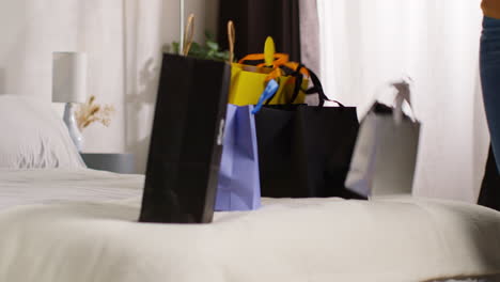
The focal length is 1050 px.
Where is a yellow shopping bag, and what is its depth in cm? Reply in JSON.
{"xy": [261, 76], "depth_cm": 301.5}
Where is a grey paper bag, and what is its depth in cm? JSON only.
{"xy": [386, 150], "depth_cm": 248.4}
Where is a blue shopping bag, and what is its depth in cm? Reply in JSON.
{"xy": [239, 162], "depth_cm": 247.6}
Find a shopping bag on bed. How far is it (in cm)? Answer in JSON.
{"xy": [186, 140], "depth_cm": 214.8}
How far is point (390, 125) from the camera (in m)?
2.49
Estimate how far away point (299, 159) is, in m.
2.81
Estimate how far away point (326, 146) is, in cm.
284.6
